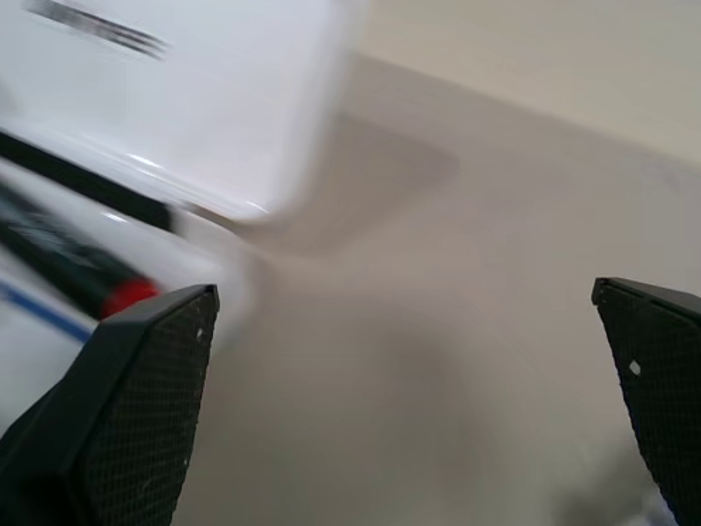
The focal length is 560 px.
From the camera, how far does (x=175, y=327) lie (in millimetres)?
81

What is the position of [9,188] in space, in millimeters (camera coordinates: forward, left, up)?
(194, 119, 26)

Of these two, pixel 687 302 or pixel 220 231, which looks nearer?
pixel 687 302

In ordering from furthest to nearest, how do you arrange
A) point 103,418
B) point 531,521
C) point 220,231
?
point 220,231 > point 531,521 > point 103,418

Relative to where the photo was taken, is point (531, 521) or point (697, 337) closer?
point (697, 337)

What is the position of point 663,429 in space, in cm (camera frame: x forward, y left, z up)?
(7.9, -4.6, -2.4)

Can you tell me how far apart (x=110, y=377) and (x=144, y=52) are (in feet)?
0.598

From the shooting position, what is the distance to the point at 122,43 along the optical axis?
0.215 meters

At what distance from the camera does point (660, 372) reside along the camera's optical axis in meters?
0.080

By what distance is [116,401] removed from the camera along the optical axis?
63 mm

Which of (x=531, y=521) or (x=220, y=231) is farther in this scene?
(x=220, y=231)

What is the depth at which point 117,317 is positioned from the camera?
79mm

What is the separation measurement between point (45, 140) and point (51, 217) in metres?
0.055

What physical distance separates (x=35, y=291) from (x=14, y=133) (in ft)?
0.287

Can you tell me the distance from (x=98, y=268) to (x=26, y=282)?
2.5 cm

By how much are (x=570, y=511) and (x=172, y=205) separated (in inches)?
6.57

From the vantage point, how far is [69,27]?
0.220m

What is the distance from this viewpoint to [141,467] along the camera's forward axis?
6.8 centimetres

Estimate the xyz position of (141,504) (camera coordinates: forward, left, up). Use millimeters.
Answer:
(68, 26, -30)

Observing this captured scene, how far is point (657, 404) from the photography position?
0.265ft

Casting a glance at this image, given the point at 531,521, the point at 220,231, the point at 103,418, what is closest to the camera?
the point at 103,418

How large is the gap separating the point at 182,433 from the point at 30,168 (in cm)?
17.9

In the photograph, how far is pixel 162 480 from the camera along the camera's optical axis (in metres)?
0.074
